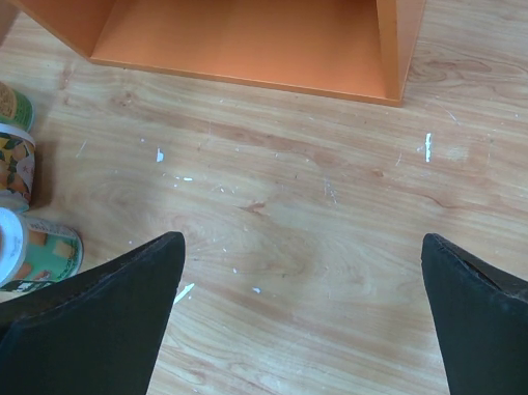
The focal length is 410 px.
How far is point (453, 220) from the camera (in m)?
0.319
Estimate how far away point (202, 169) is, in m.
0.378
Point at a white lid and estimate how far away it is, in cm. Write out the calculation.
Pixel: (11, 256)
Opposite edges: (8, 209), (8, 281)
Apparent span = 281 − 209 = 72 px
True span ≈ 5.8 cm
Depth = focal length × true span ÷ apparent span = 410 × 5.8 ÷ 72 = 33.0 cm
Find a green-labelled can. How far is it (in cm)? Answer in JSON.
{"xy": [11, 107], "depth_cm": 41.6}
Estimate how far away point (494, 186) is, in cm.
32.0
